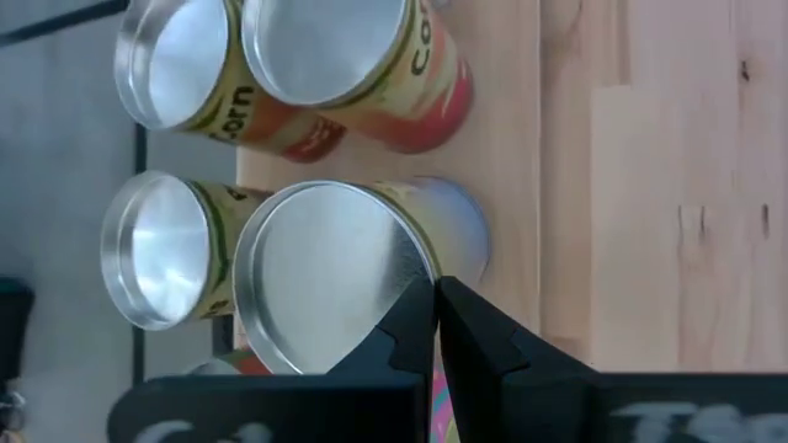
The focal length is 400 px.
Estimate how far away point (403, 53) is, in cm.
11.9
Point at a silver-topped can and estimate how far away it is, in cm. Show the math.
Pixel: (176, 217)
Endpoints: (164, 327), (191, 181)
Size in pixels = sqrt((191 - 164)^2 + (327 - 181)^2) = 148 px
Real size: about 5.7 cm
Depth = focal length * real size / size in pixels = 400 * 5.7 / 148 = 15.4 cm
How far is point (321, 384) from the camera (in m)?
0.035
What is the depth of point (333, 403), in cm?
3.5
